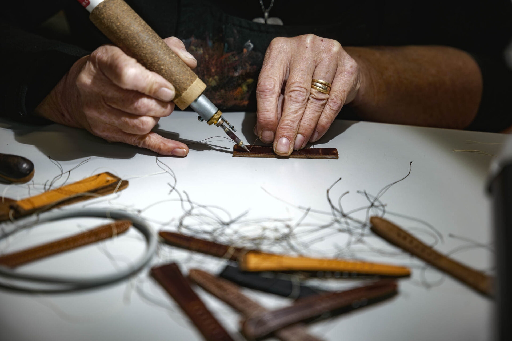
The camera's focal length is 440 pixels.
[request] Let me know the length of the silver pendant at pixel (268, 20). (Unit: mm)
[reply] 27 millimetres
